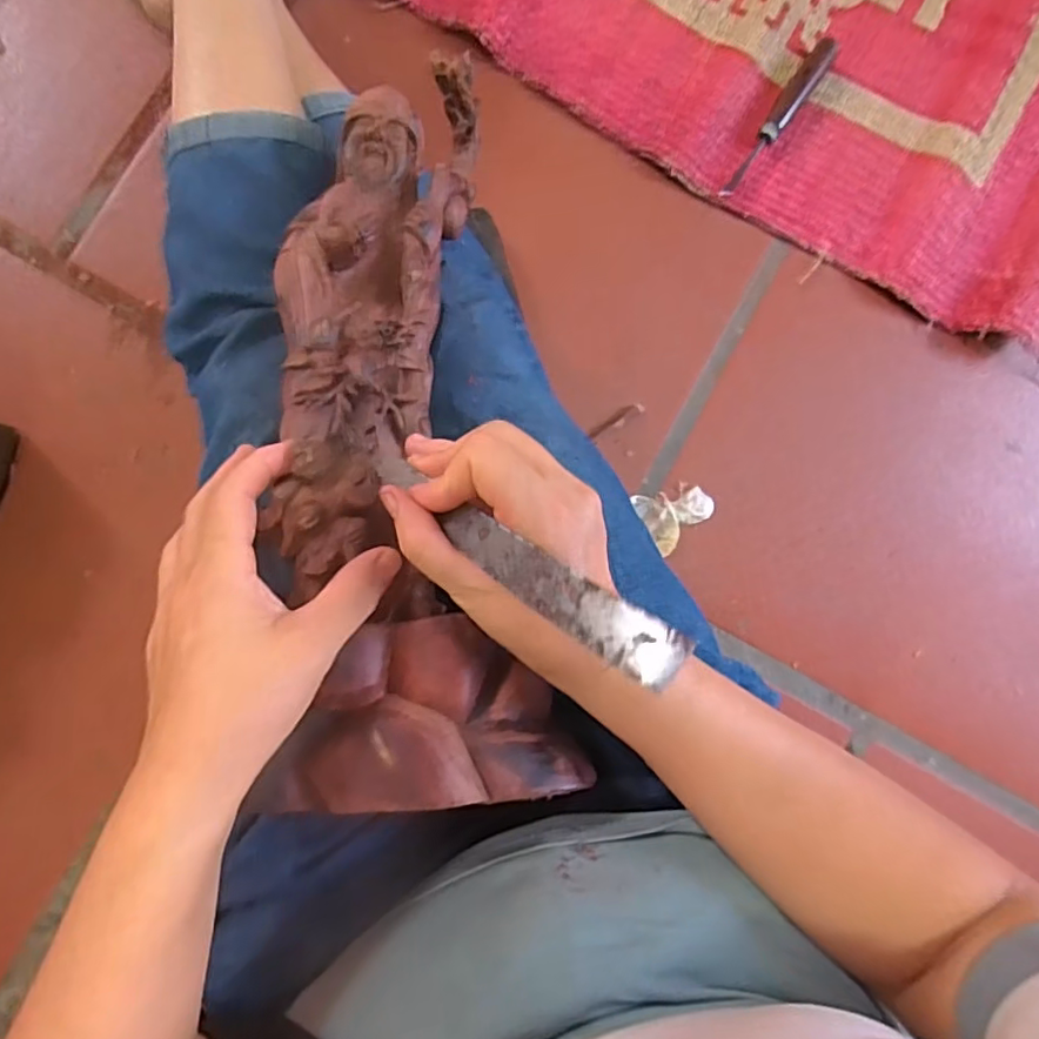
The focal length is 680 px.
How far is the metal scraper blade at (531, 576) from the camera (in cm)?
26.8
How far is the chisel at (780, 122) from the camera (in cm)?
60.3
